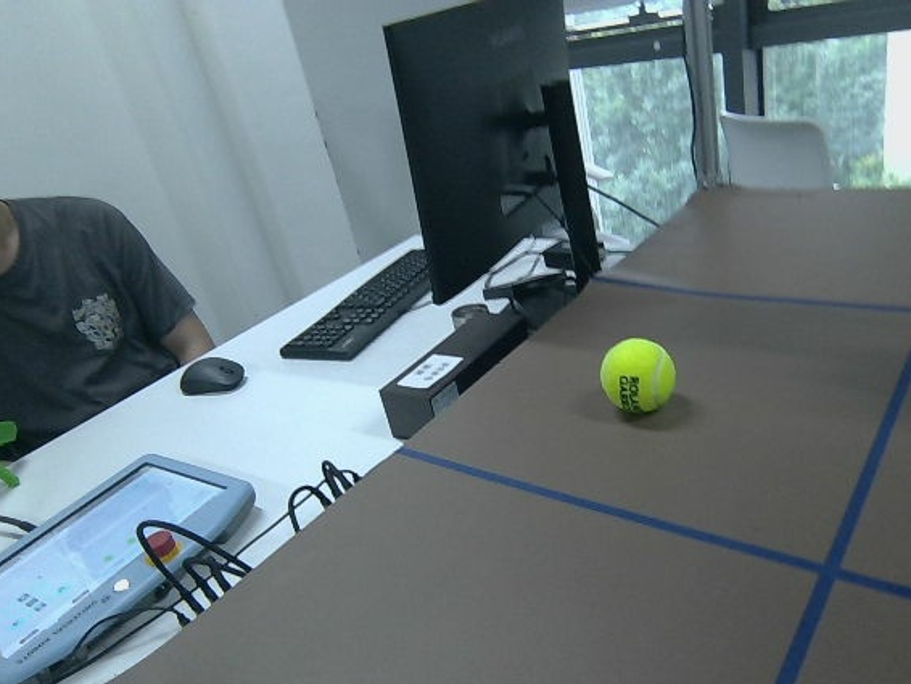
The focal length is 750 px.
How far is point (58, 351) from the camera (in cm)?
124.9
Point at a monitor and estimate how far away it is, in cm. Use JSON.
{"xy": [480, 68], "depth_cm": 91.8}
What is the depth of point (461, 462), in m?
0.761
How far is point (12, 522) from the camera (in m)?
0.908
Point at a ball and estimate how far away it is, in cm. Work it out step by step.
Position in the image: (636, 370)
Endpoints: (601, 375), (675, 375)
Size in pixels = 675 - 601 = 74 px
Real size: about 7.5 cm
Distance = focal length * real size / size in pixels = 750 * 7.5 / 74 = 76.0 cm
